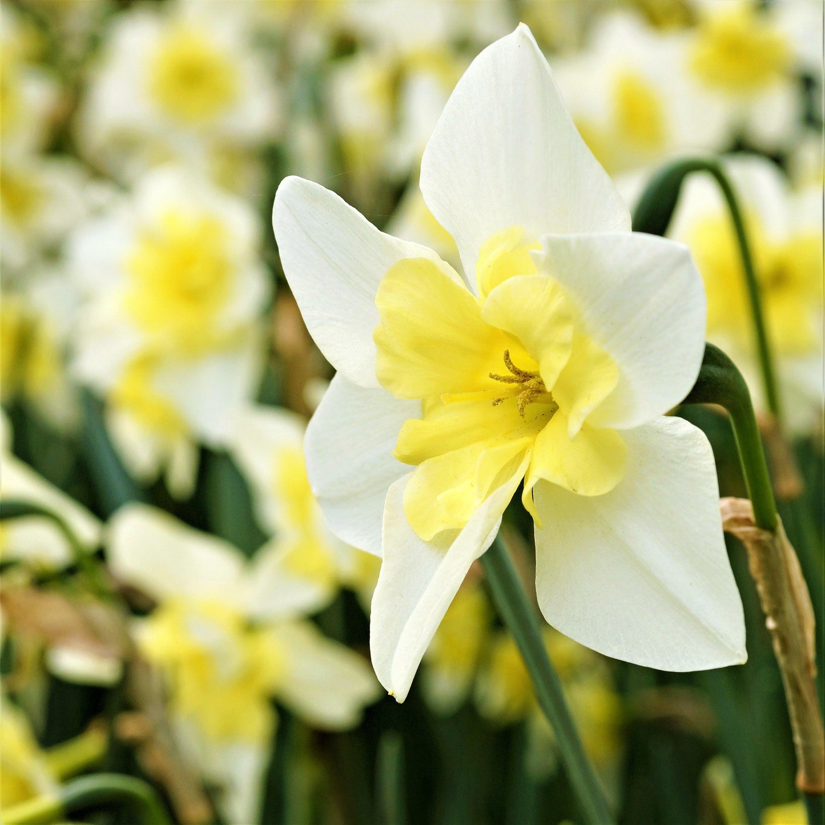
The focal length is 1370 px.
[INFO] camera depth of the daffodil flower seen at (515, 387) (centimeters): 20.8
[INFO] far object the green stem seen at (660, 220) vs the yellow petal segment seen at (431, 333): green stem
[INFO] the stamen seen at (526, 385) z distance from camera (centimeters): 20.5
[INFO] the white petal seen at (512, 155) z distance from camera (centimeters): 19.6
